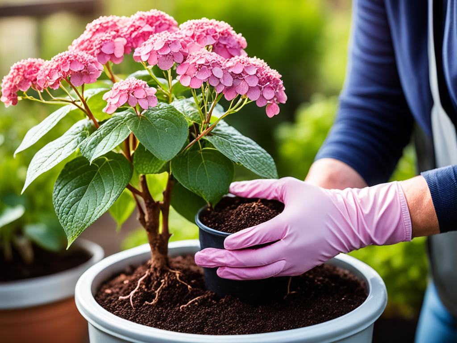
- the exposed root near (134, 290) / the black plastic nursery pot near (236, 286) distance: 11.6 cm
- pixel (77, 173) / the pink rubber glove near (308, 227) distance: 24.8 cm
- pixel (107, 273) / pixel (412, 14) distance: 49.8 cm
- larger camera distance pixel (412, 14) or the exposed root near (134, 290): pixel (412, 14)
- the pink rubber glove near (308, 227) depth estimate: 82.9 cm
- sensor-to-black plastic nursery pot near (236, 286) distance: 83.4 cm
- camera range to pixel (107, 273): 91.8 cm
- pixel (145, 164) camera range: 80.9 cm
